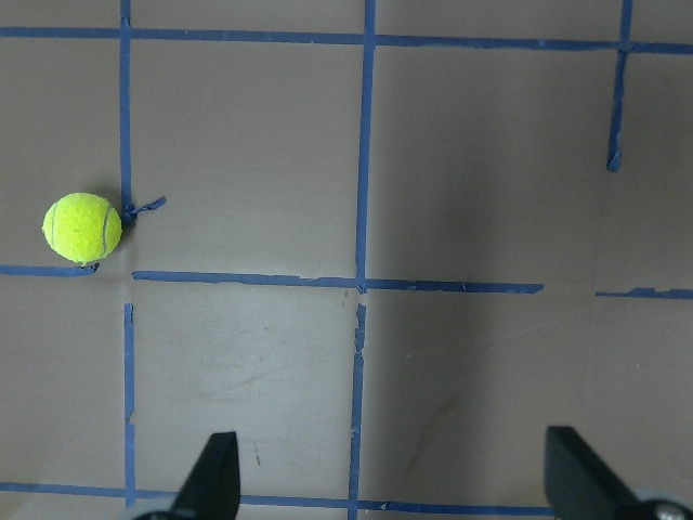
Operator: What's the depth of the surface at [528, 52] in this frame?
Robot: In this image, the depth of the surface at [528, 52] is roughly 0.483 m.
Operator: Give the depth of the surface at [508, 185] relative to the camera.
Robot: The camera sees the surface at [508, 185] at a depth of 0.498 m.
Operator: How far away does the surface at [431, 86] sit from the point where this was shot?
Robot: From the lens, the surface at [431, 86] is about 0.489 m away.
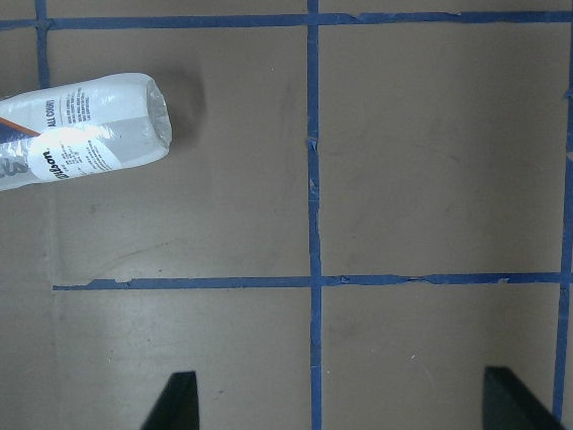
Operator: What's the depth of the surface at [168, 11] in this frame?
Robot: In this image, the depth of the surface at [168, 11] is roughly 0.416 m.
Operator: Give the depth of the surface at [360, 14] relative to the camera.
Robot: The camera sees the surface at [360, 14] at a depth of 0.409 m.
Operator: How far away does the surface at [483, 97] sit from the point where this was shot?
Robot: From the lens, the surface at [483, 97] is about 0.414 m away.
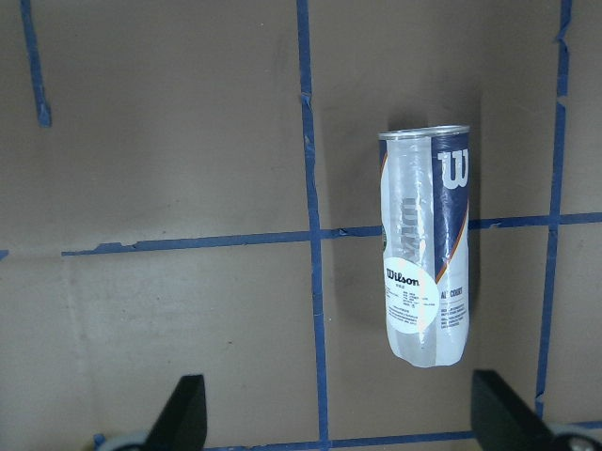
Operator: What's the depth of the surface at [261, 82] in this frame?
Robot: In this image, the depth of the surface at [261, 82] is roughly 0.396 m.
Operator: Give the depth of the surface at [341, 240] relative to the camera.
Robot: The camera sees the surface at [341, 240] at a depth of 0.429 m.
Operator: How far away does the surface at [581, 55] sit from the point where this was shot?
Robot: From the lens, the surface at [581, 55] is about 0.396 m away.
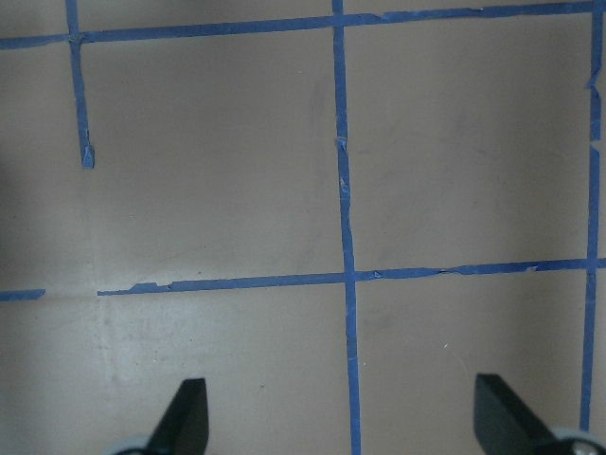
Operator: What's the depth of the surface at [500, 41] in this frame?
Robot: In this image, the depth of the surface at [500, 41] is roughly 0.398 m.
Operator: Give the depth of the surface at [504, 417] relative to the camera.
Robot: The camera sees the surface at [504, 417] at a depth of 0.123 m.
Operator: How far away does the surface at [579, 74] sit from the point where this was shot?
Robot: From the lens, the surface at [579, 74] is about 0.402 m away.
